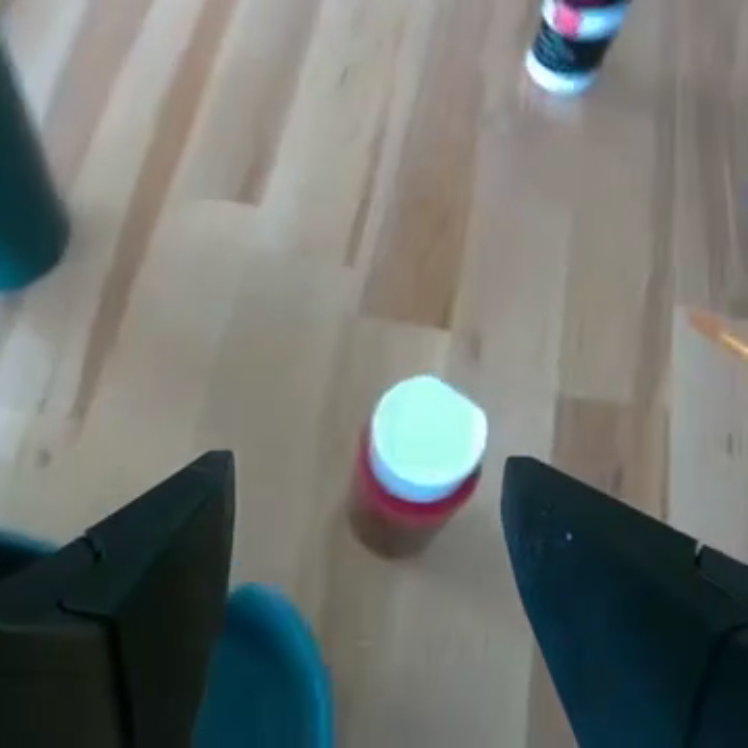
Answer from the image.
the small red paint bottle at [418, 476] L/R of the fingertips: Right
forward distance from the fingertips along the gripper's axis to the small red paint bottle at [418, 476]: 3.9 cm
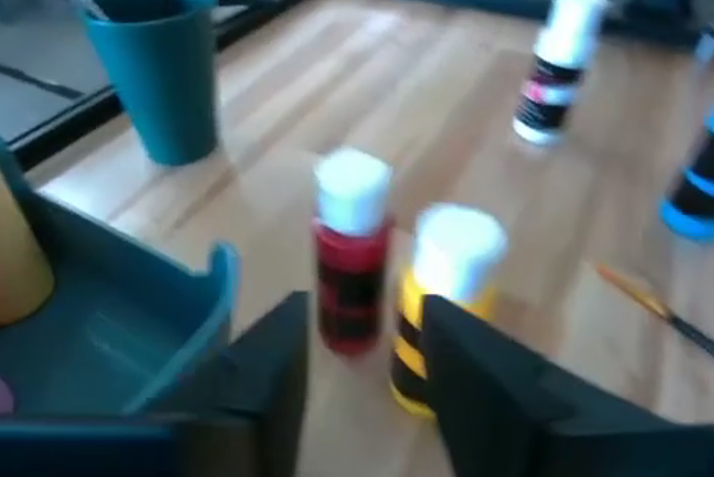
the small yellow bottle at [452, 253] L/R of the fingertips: Right
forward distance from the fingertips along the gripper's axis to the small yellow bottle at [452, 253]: 4.7 cm
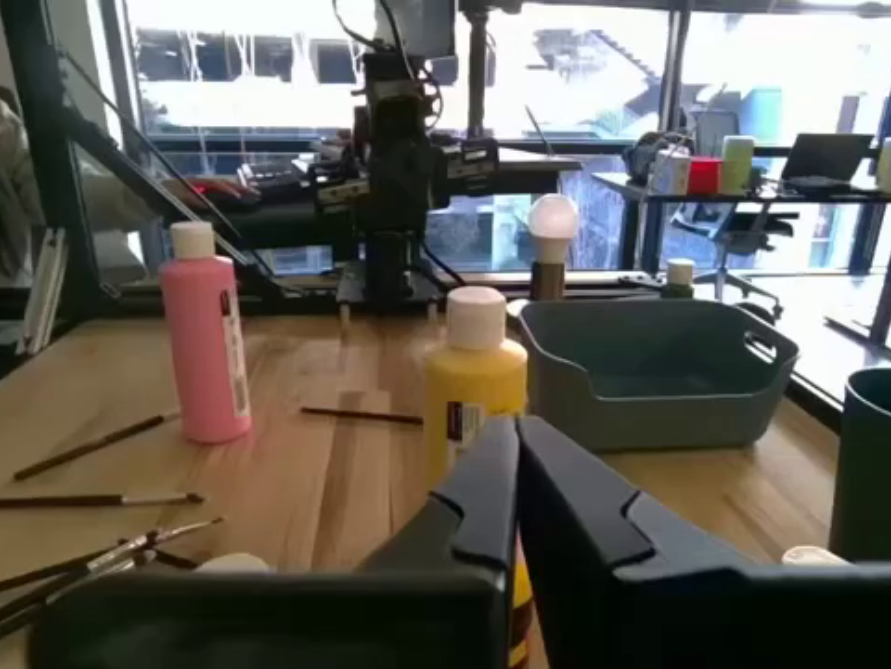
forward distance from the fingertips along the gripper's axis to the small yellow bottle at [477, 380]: 14.6 cm
